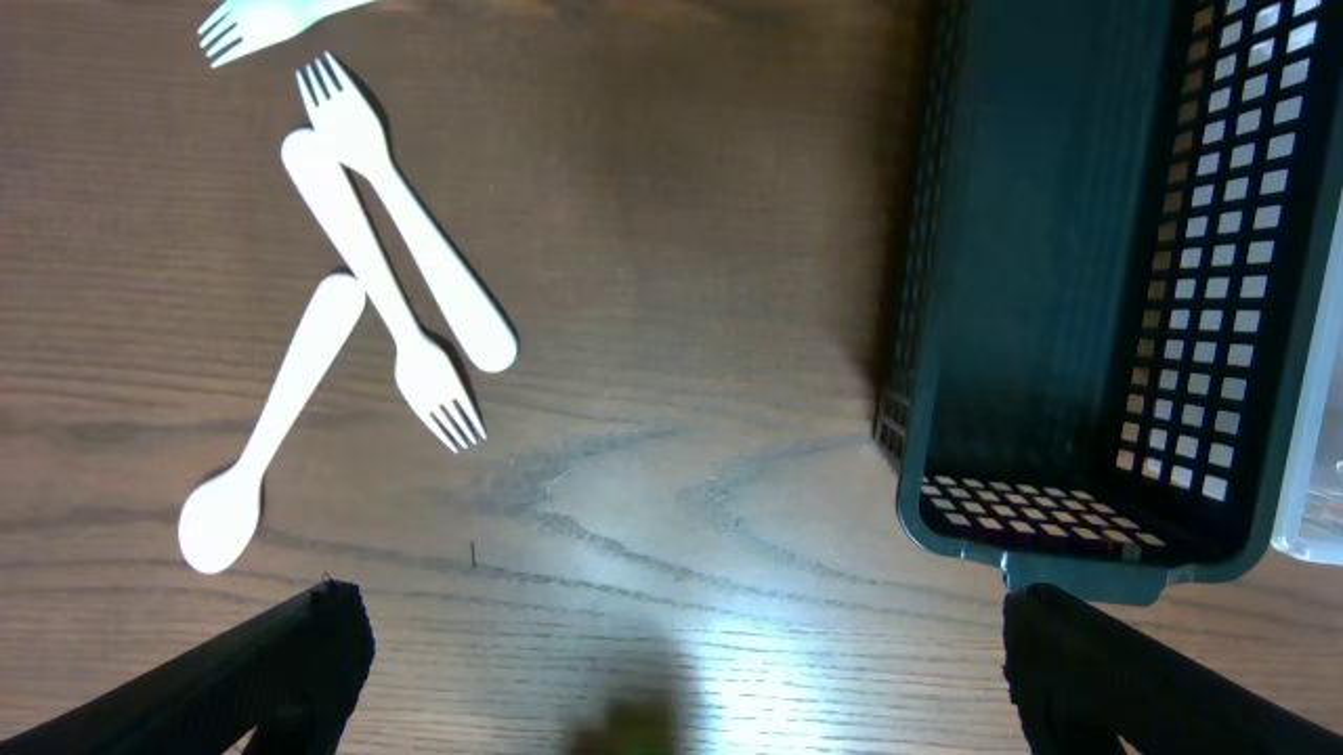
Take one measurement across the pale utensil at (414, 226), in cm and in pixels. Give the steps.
Physical size ≈ 15.9 cm
Opposite edges: (308, 67), (507, 365)
Size in the image = √((507 - 308)² + (365 - 67)²) = 358 px
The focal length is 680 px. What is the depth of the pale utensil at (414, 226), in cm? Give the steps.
Distance from the camera = focal length · physical size / size in the image = 680 · 15.9 / 358 = 30.2 cm
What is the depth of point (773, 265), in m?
0.309
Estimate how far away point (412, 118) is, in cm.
30.4
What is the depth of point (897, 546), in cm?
32.2
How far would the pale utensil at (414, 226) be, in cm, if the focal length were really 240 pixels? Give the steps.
Distance from the camera = focal length · physical size / size in the image = 240 · 15.9 / 358 = 10.7 cm
